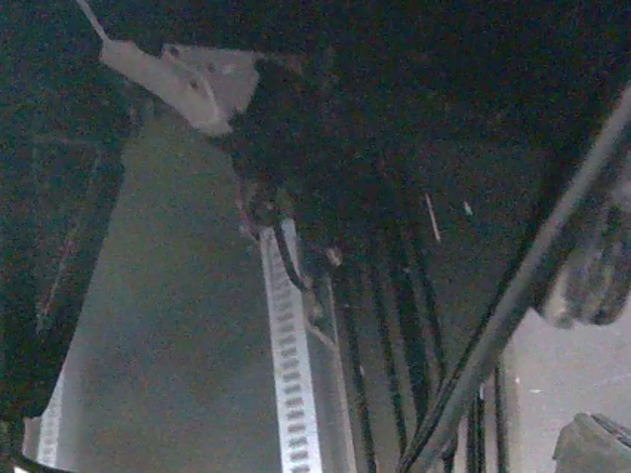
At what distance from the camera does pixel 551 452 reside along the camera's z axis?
41.4 cm

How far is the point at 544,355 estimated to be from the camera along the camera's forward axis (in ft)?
1.556

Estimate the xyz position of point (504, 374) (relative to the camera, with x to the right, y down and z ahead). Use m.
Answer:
(0.153, 0.112, 0.482)

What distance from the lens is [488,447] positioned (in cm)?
44.4

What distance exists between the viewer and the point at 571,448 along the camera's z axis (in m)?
0.094

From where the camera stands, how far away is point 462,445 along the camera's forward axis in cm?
45.6

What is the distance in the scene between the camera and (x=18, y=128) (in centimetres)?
6.7

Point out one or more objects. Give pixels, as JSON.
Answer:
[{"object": "phone", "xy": [216, 186]}]

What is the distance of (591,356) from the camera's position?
0.450 m

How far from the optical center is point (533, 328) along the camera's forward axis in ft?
1.635
